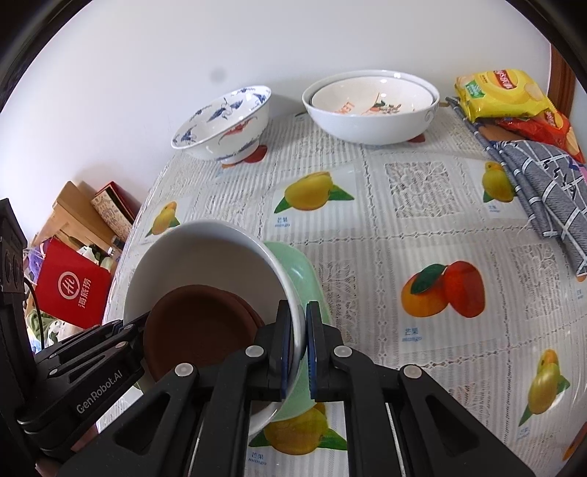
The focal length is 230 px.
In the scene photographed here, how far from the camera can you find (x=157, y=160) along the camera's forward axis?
48.5 centimetres

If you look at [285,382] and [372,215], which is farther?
[372,215]

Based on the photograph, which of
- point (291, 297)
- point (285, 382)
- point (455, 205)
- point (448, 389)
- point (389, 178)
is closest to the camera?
point (285, 382)

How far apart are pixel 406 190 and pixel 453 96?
0.31 m

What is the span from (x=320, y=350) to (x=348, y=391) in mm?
21

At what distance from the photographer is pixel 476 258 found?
16.6 centimetres

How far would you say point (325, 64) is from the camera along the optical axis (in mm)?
299

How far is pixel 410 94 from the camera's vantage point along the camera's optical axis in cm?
25.9

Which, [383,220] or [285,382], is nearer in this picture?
[285,382]

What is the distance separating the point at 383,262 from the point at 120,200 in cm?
78.0

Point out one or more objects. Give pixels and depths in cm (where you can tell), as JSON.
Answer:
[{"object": "blue-and-white crane bowl", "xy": [224, 123]}, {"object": "grey checked cloth", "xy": [543, 191]}, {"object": "red box", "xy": [73, 290]}, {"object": "table", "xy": [415, 206], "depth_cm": 21.3}, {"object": "green plate", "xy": [305, 272], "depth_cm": 16.3}, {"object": "white bowl", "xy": [206, 253], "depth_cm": 13.7}]

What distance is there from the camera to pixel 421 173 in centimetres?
22.7

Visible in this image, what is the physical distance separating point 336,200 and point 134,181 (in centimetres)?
64.5

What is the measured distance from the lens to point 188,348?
11.1 centimetres

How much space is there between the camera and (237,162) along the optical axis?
0.34 metres

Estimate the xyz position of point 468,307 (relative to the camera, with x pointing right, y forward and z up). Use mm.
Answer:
(147, 150, -50)

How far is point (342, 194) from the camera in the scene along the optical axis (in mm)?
241

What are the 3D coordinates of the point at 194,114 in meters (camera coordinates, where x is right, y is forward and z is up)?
(-0.195, 0.336, 0.255)
